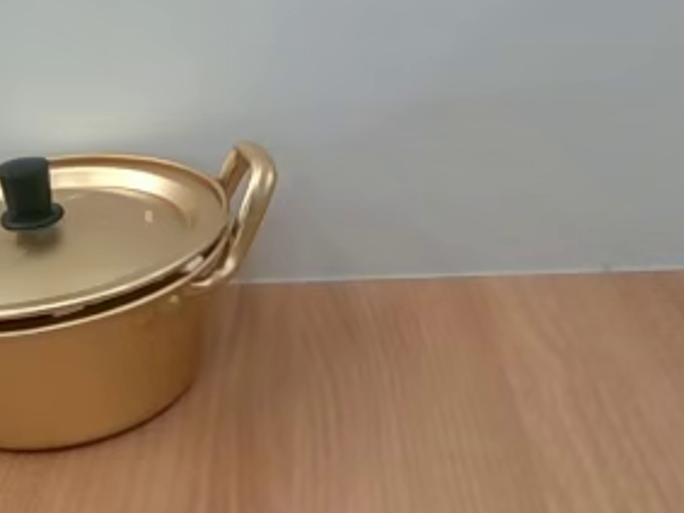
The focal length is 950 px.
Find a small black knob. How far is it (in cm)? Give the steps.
Position in the image: (22, 175)
Edges: (26, 157), (33, 229)
Size in pixels = √((33 - 26)² + (229 - 157)²) = 72 px
True size ≈ 3.0 cm
Distance from the camera = focal length · true size / size in pixels = 950 · 3.0 / 72 = 39.6 cm
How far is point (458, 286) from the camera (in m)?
0.48
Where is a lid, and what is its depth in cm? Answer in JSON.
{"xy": [32, 235], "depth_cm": 39.5}
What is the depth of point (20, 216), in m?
0.40
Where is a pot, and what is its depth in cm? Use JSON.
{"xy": [37, 306], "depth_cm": 34.0}
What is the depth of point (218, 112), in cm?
46.1
